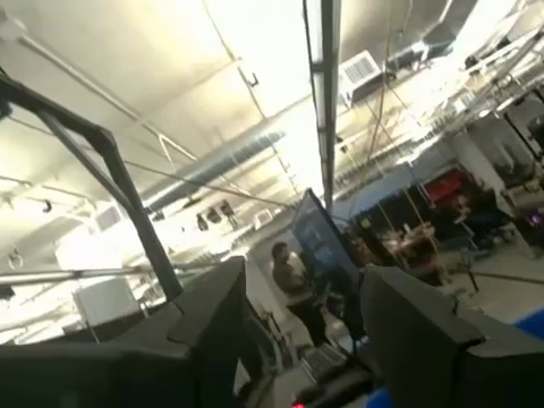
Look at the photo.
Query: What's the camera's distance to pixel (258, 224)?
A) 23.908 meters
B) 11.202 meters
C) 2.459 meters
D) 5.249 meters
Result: D
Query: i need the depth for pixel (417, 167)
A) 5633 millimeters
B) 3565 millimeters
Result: A
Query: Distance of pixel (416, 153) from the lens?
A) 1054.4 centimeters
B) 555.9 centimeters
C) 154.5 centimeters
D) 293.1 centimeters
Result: B
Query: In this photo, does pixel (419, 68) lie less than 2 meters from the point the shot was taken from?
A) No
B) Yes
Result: A
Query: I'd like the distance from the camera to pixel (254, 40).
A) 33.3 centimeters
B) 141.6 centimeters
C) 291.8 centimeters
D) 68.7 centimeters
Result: C
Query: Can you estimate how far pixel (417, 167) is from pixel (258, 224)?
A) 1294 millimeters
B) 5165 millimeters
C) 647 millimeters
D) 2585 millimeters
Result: D
